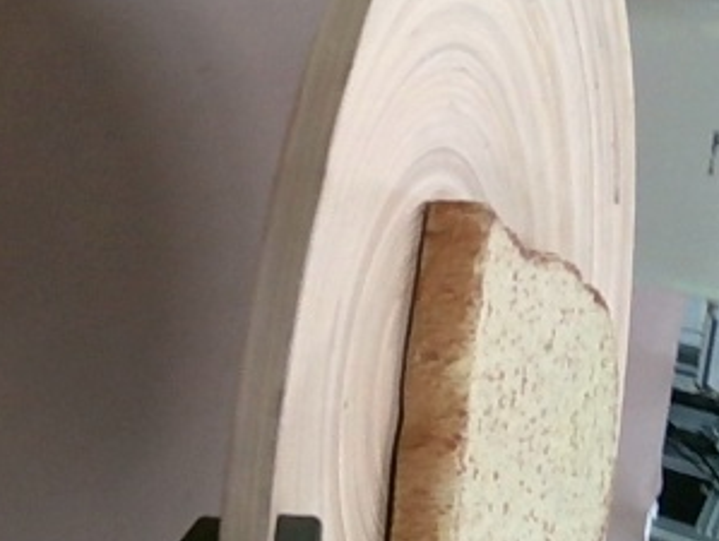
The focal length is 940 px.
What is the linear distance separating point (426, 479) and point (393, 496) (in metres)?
0.010

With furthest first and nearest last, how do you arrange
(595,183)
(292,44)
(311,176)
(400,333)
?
(292,44)
(595,183)
(400,333)
(311,176)

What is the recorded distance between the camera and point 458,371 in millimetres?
235

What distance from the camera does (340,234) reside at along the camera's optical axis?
197mm

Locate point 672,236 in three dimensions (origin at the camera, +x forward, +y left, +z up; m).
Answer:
(0.731, -0.239, 0.026)

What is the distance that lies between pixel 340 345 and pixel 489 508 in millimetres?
76

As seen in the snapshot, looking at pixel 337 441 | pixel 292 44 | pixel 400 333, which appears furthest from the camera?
pixel 292 44

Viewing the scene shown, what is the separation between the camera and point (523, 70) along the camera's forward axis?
274mm

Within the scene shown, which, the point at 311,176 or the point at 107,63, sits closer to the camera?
the point at 311,176

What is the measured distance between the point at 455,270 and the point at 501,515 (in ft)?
0.233

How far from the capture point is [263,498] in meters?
0.132

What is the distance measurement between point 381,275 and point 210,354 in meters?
0.200

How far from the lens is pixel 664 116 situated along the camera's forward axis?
0.711 metres

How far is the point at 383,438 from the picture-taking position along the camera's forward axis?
0.232 metres

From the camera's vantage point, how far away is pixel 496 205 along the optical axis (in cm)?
28.1

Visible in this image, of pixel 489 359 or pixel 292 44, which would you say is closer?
pixel 489 359

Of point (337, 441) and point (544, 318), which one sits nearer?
point (337, 441)

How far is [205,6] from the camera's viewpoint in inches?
14.11

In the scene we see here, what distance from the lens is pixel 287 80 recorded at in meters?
0.417

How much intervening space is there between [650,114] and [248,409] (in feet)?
2.102

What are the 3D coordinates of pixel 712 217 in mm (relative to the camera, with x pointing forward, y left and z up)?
(711, -263, 40)

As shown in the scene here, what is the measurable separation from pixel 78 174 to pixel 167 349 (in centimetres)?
9.2

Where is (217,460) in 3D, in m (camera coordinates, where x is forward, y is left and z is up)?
(0.425, 0.065, -0.087)
